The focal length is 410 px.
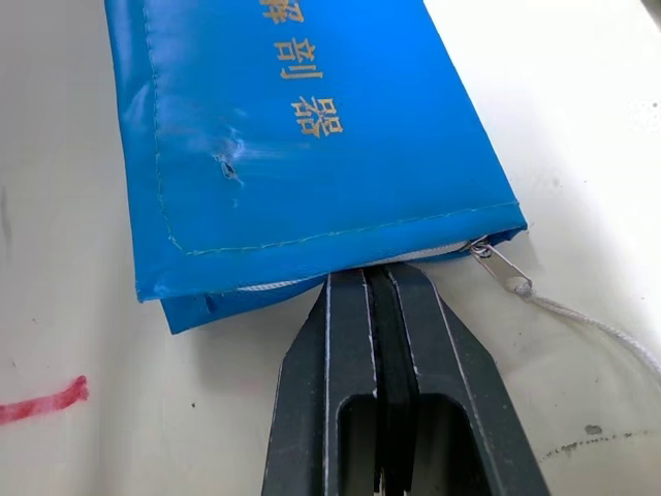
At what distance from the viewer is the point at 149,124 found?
0.309 ft

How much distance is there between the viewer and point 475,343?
0.211 feet

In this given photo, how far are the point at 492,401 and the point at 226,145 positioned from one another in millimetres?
75

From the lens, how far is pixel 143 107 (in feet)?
0.32

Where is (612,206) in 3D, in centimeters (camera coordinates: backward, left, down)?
(-11.8, -8.3, -1.1)

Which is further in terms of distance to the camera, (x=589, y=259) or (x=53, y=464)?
(x=589, y=259)

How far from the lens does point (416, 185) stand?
0.313 ft

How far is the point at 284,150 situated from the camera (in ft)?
0.31

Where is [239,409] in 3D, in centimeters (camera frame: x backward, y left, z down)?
(-9.0, 2.0, 3.7)

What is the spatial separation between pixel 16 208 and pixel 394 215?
0.09m

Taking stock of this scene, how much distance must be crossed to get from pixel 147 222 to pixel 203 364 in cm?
3.4

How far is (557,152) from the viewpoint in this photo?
4.83 inches

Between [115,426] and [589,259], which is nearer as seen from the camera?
[115,426]

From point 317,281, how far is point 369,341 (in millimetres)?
27

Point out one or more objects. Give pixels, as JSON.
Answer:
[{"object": "white cord", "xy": [599, 326]}]

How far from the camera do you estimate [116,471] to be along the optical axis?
0.08 meters

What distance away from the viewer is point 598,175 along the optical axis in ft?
0.40

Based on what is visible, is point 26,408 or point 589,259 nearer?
point 26,408
